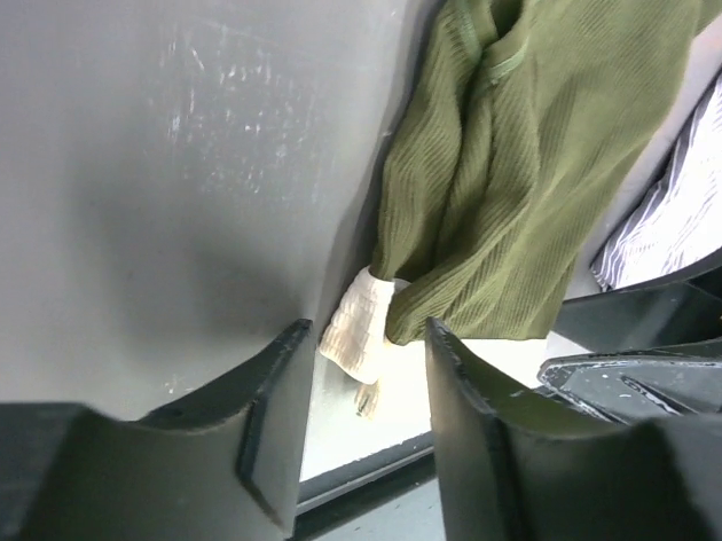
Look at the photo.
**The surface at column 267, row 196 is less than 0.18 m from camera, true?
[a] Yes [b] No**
a

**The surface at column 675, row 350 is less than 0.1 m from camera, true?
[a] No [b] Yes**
a

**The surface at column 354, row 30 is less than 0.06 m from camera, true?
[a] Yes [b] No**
b

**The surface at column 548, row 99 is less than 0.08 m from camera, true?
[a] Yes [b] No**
b

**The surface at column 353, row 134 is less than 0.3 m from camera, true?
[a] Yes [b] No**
a

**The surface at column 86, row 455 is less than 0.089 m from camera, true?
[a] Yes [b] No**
a

